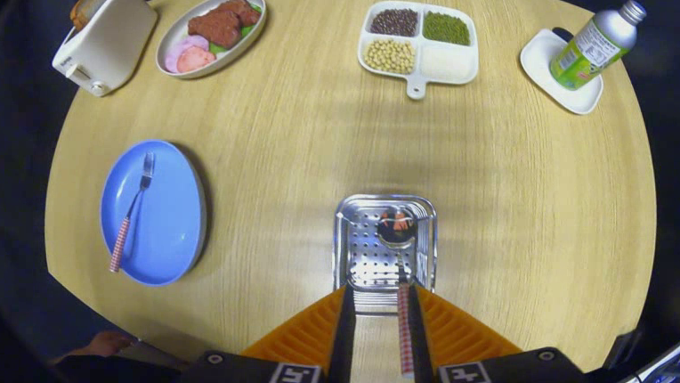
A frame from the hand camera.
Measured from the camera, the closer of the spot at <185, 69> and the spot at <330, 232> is the spot at <330, 232>.
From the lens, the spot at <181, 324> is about 0.32 m away.
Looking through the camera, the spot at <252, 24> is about 0.37 m away.
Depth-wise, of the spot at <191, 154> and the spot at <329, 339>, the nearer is the spot at <329, 339>.
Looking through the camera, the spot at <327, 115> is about 0.33 m away.
